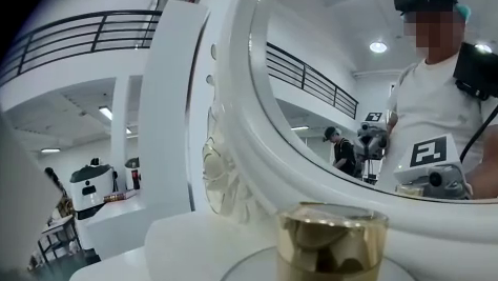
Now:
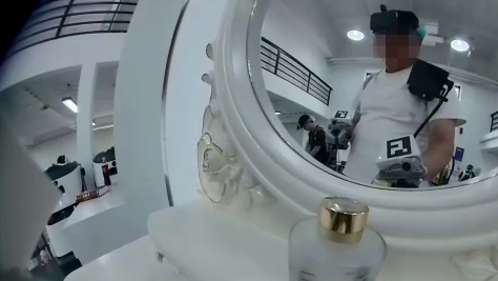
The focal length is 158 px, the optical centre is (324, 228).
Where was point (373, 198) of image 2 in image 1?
[401, 210]
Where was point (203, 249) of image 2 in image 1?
[187, 266]
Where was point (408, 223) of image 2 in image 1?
[462, 258]
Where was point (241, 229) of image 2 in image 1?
[233, 246]
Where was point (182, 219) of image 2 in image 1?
[183, 228]
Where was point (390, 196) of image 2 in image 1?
[430, 207]
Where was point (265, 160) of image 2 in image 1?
[253, 160]
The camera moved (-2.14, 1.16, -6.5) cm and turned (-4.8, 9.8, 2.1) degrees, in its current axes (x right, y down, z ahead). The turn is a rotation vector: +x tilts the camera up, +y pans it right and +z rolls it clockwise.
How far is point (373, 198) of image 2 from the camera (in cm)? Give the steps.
Same point in image 1: (401, 210)
Lens distortion: small
With the camera's turn undone = (401, 210) rotated by (4.8, -9.8, -2.1) degrees = (370, 196)
Parallax in x = 370 - 373 = -3 px, too small to triangulate
Depth ≈ 16.1 cm
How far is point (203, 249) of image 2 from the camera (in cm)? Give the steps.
Same point in image 1: (187, 266)
Lens distortion: too large to triangulate
Depth ≈ 20.2 cm
